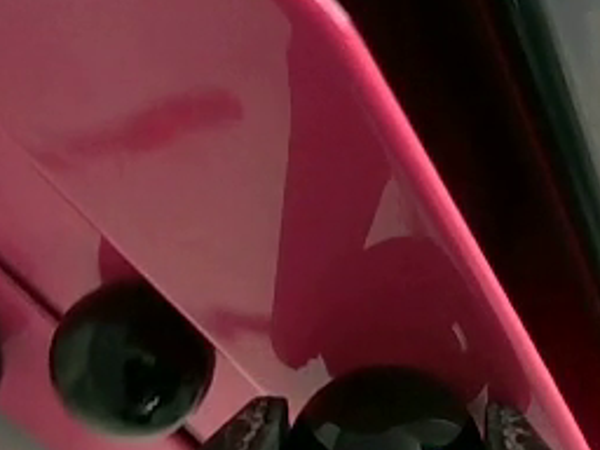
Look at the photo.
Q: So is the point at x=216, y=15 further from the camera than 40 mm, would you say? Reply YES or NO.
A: YES
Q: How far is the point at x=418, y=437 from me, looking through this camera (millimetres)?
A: 128 mm
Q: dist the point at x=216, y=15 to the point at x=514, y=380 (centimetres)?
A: 7.0 cm
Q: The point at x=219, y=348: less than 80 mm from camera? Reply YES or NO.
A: NO
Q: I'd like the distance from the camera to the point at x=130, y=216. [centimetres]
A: 12.9 cm
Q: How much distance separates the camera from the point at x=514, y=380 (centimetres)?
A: 13.4 cm
